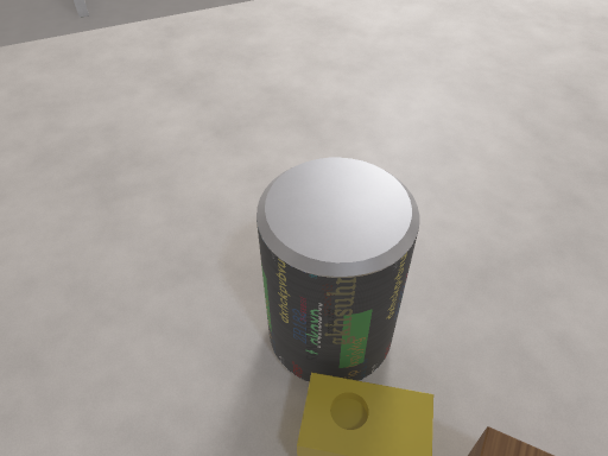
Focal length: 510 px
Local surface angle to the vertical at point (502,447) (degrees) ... 90
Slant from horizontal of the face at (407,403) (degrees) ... 0
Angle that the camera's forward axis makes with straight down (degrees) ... 42
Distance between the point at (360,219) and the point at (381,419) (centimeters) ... 9.6
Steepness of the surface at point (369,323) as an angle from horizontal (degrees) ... 90
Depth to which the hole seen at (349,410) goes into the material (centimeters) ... 0.7
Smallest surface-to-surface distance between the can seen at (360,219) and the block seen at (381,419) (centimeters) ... 0.8
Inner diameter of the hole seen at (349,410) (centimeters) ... 1.8
